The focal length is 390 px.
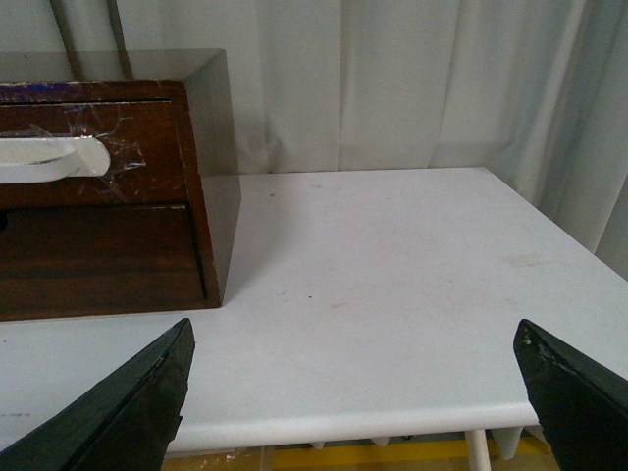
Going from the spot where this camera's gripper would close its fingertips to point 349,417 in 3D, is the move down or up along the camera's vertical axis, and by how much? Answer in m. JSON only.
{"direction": "down", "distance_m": 0.110}

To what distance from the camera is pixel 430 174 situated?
686 mm

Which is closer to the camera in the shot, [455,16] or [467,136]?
[455,16]

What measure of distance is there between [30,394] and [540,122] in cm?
74.0

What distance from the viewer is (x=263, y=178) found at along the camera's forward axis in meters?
0.674

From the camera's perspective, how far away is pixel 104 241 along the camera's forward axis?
33.2 centimetres

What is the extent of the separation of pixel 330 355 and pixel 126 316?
20.2 cm

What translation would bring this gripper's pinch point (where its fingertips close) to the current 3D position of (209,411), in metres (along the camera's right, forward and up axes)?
(-0.087, 0.194, -0.107)

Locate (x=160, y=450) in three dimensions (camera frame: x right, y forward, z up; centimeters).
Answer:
(-3.3, 8.4, -4.5)

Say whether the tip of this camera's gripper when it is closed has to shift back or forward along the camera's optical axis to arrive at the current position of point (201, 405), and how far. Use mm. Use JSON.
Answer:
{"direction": "forward", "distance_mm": 199}

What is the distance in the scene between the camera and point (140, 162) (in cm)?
30.1

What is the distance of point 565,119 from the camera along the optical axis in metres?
0.628

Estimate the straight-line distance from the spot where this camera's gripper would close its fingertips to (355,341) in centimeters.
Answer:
26.6

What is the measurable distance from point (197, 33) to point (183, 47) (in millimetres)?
28

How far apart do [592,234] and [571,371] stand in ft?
2.204

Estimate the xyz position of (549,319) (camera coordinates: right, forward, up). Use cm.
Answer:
(22.9, 37.9, -7.7)

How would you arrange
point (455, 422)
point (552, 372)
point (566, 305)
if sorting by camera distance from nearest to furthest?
point (552, 372) → point (455, 422) → point (566, 305)

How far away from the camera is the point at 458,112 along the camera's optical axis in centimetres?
64.1

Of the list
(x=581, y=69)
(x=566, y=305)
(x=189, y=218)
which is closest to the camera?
(x=189, y=218)

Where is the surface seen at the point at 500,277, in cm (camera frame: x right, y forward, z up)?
(21.0, 43.8, -4.2)

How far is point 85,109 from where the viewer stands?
0.914ft

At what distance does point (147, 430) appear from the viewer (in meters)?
0.078

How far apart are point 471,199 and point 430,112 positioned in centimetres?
15.9

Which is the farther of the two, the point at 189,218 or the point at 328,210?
the point at 328,210

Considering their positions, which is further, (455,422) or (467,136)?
(467,136)

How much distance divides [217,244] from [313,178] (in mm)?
330

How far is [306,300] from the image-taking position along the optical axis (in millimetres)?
403
